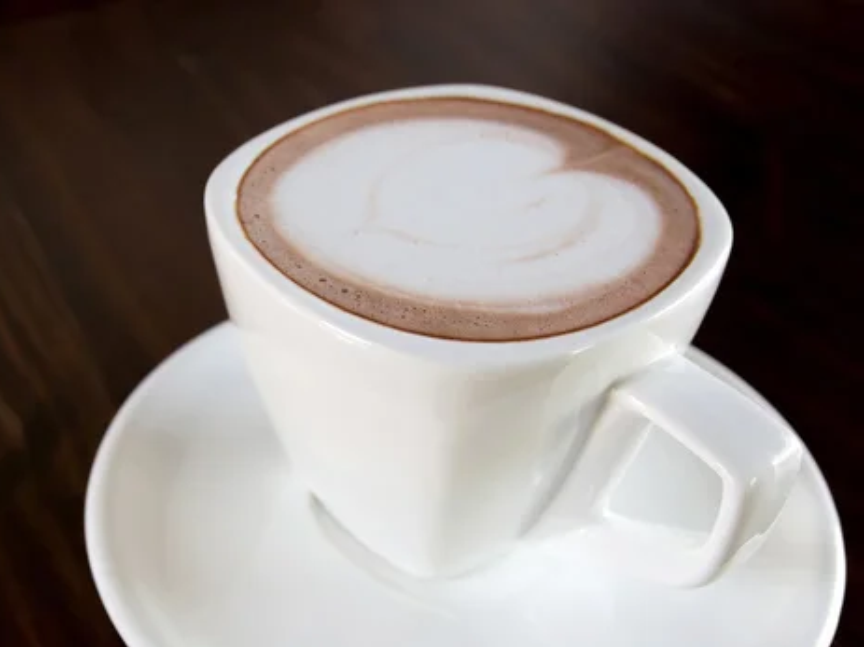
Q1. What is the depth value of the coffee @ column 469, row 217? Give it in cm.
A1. About 30.7 centimeters

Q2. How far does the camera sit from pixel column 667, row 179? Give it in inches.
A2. About 12.6 inches

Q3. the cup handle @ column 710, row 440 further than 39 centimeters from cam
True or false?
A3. False

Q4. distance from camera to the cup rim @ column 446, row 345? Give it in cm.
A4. About 27.7 centimeters

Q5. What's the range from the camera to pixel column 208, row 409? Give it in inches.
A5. About 14.0 inches

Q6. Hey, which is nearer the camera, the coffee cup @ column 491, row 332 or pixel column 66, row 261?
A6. The coffee cup @ column 491, row 332

